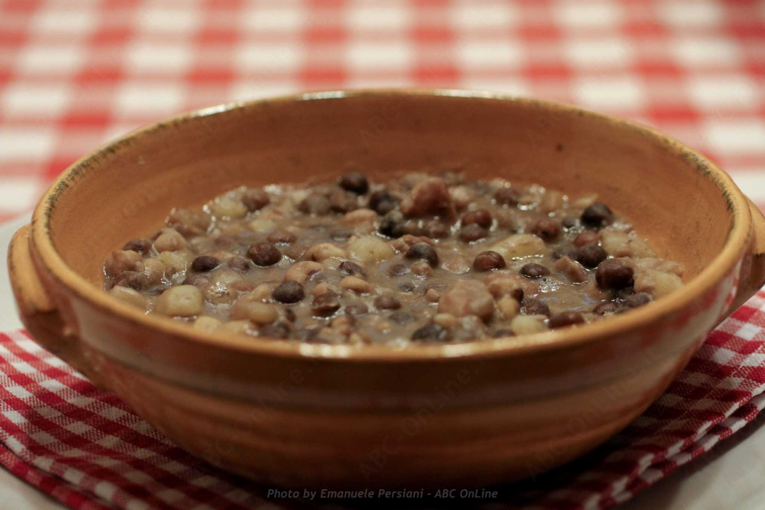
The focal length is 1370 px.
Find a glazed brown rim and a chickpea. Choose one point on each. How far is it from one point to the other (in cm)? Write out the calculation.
Glazed brown rim: at (411, 351), depth ≈ 26.8 cm
Chickpea: at (180, 301), depth ≈ 34.0 cm
Offset in the image plane ≈ 5.7 cm
Depth offset = 34.0 - 26.8 = 7.2 cm
Distance = √(offset in the image plane² + depth offset²) = √(5.7² + 7.2²) = 9.2 cm
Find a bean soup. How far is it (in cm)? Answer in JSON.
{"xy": [393, 264], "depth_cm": 37.0}
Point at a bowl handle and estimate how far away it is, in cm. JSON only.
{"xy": [40, 304], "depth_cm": 30.5}
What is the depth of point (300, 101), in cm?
42.6
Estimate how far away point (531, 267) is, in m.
0.36
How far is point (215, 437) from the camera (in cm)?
29.6
